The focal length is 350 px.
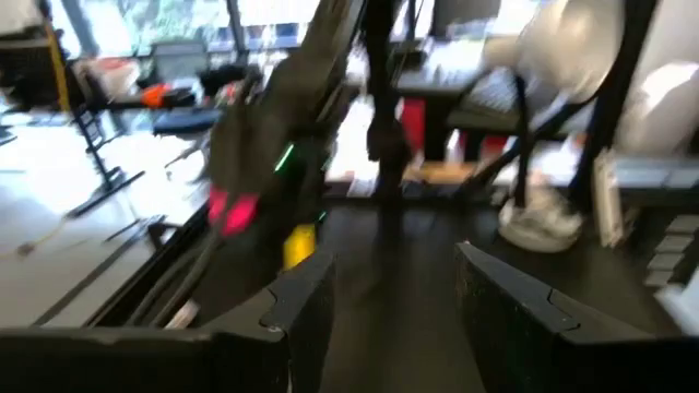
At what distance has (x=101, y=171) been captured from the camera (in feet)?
8.682

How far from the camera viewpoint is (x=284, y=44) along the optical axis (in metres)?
3.181

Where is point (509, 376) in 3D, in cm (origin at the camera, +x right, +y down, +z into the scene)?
(3.2, 3.6, 7.2)

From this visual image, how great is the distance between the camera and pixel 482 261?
0.088m

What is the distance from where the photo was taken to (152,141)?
3.588m

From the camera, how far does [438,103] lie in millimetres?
968

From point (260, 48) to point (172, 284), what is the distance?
10.250 ft

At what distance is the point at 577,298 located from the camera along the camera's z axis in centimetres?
46.6

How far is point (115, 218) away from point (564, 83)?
2711mm

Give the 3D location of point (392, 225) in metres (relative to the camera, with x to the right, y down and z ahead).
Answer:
(0.072, 0.046, 0.641)

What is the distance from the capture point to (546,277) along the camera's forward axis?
502 mm

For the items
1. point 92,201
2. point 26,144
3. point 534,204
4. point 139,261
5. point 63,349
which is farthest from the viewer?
point 26,144

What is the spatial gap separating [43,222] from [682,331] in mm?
3168

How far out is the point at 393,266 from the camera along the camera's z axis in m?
0.544

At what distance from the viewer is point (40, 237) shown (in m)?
2.219

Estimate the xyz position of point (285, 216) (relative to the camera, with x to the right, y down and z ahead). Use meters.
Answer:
(-0.057, 0.014, 0.299)

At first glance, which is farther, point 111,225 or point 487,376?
point 111,225

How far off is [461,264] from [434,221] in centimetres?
55.9

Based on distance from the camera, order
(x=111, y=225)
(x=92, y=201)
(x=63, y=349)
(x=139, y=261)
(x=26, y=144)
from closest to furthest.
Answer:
1. (x=63, y=349)
2. (x=139, y=261)
3. (x=111, y=225)
4. (x=92, y=201)
5. (x=26, y=144)

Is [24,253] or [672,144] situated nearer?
[24,253]

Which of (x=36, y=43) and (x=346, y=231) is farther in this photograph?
(x=36, y=43)

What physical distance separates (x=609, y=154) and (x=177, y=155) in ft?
10.975

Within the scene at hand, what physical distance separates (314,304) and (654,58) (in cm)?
352.0
